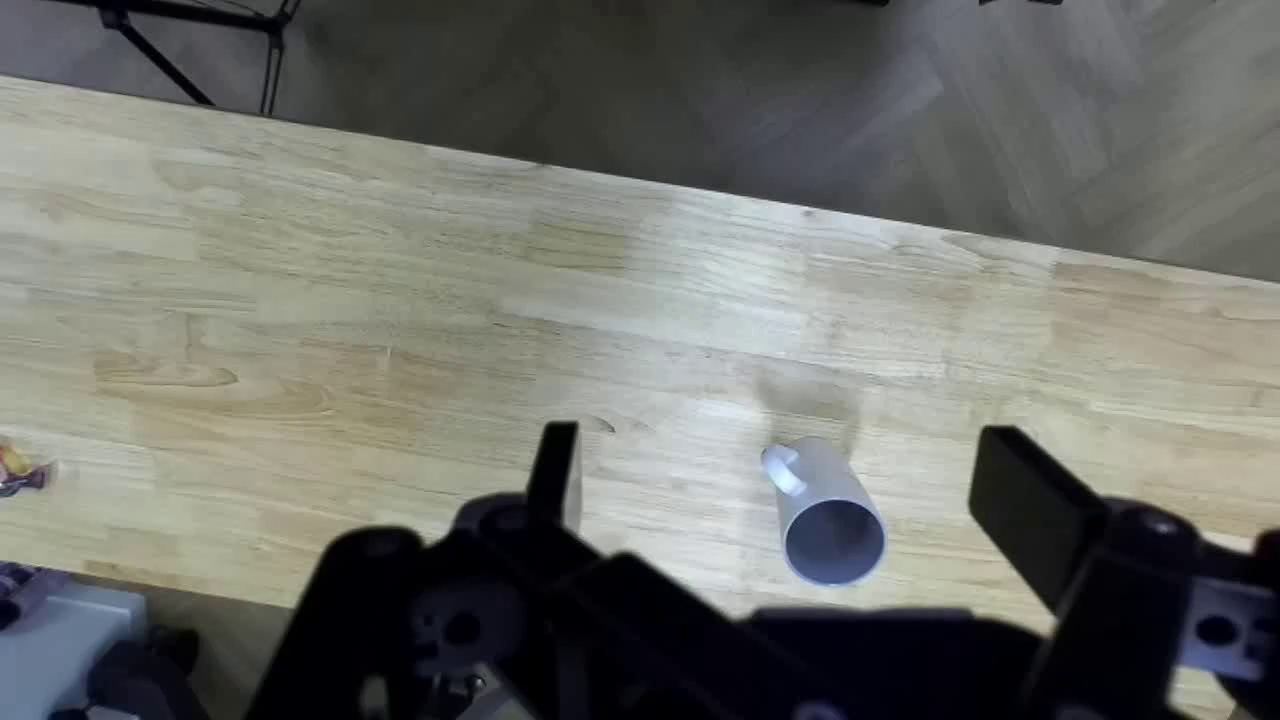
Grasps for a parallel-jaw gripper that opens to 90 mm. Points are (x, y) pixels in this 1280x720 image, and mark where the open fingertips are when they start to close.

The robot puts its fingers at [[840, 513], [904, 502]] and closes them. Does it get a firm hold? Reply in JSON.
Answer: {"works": true}

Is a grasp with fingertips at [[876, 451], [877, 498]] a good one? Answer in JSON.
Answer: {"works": false, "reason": "finger_hits_object"}

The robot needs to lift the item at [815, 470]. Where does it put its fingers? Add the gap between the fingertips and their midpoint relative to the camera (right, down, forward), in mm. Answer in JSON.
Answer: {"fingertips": [[771, 519], [879, 499]], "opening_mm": 90, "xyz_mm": [151, 122, 613]}

